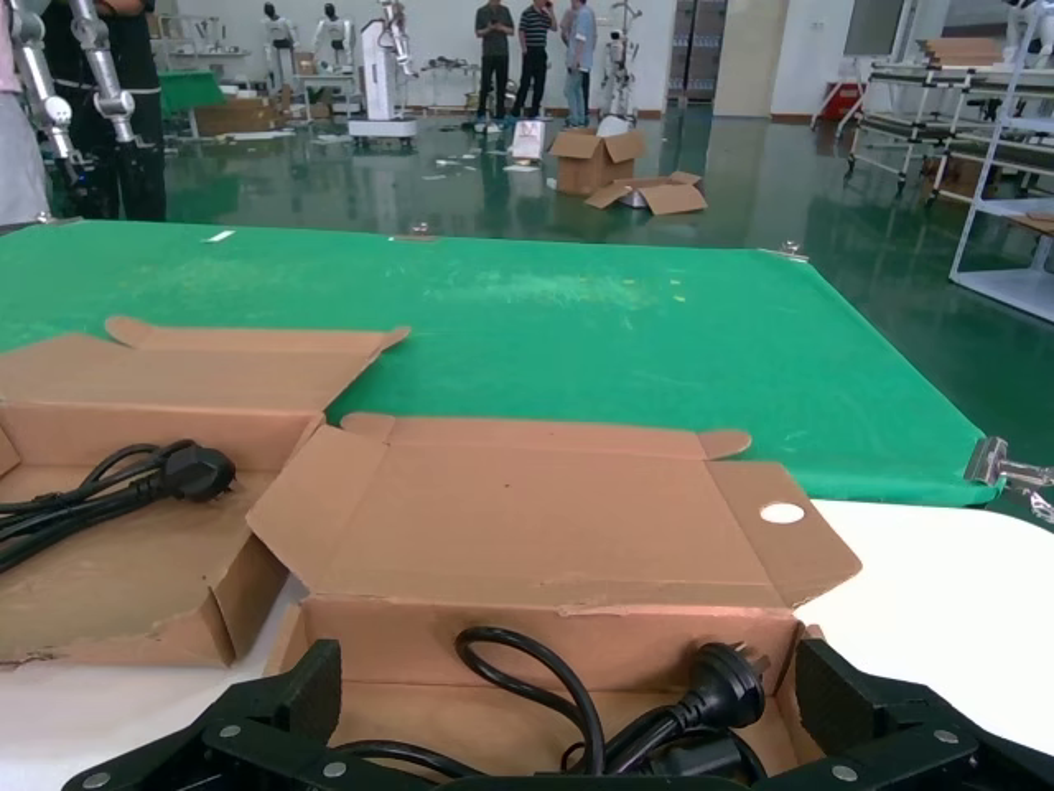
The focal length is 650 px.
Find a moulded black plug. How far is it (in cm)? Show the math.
Position in the image: (200, 473)
Opposite edges: (165, 468), (232, 479)
Apparent size = sqrt((232 - 165)^2 + (479 - 468)^2) = 68 px
True size ≈ 4.2 cm
Distance from the camera = focal length * true size / apparent size = 650 * 4.2 / 68 = 40.1 cm
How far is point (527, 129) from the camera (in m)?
4.843
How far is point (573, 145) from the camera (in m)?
3.784
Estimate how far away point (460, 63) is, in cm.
591.5
